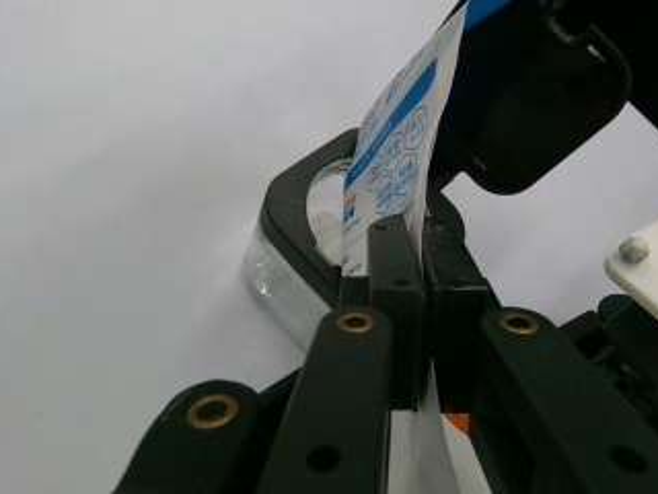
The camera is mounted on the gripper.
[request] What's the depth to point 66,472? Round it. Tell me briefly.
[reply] About 19 cm.
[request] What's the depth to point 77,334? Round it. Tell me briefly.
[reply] About 21 cm.
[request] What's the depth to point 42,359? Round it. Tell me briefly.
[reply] About 20 cm.
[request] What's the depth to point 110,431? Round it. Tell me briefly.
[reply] About 20 cm.
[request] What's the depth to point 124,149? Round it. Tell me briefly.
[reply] About 25 cm.
